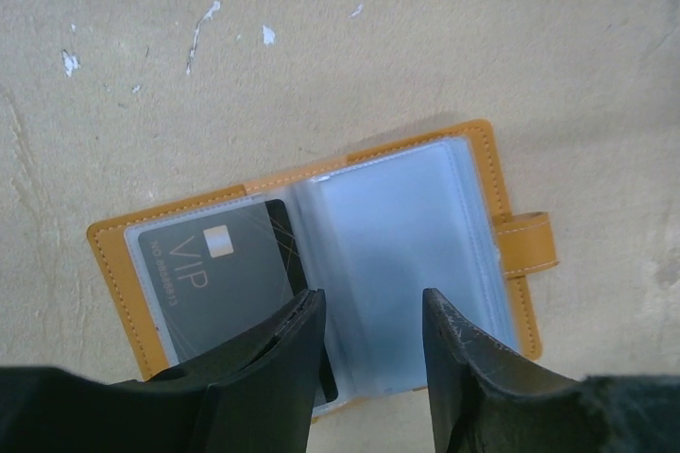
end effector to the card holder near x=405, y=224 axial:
2.3 centimeters
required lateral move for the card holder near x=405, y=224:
right
